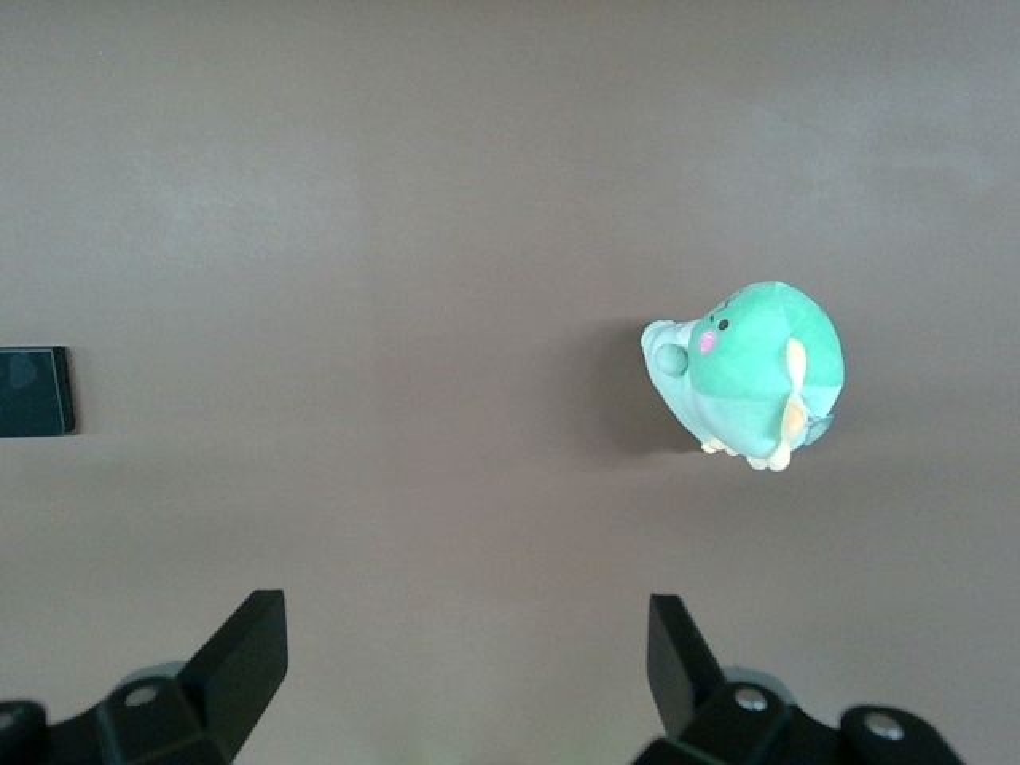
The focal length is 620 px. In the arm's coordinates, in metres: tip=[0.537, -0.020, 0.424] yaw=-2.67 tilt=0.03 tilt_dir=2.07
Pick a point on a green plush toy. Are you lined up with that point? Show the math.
Green plush toy: pixel (749, 375)
Where the gripper would land: (497, 384)
Offset right in the picture ≈ 0.172 m
Offset up in the picture ≈ 0.028 m
Picture right, in the arm's axes = (cos(yaw), sin(yaw)) = (cos(-2.67), sin(-2.67)) = (-0.891, -0.454)
Picture up, in the arm's axes = (-sin(yaw), cos(yaw)) = (0.454, -0.891)
Move = offset right × picture right + offset up × picture up = 0.172 × (-0.891, -0.454) + 0.028 × (0.454, -0.891) = (-0.141, -0.103) m
New position = tip + move = (0.537, -0.020) + (-0.141, -0.103) = (0.396, -0.123) m
Distance to move = √((-0.141)² + (-0.103)²) = 0.175 m
Lined up (within 0.02 m)? 0.175 ≥ 0.02, so no
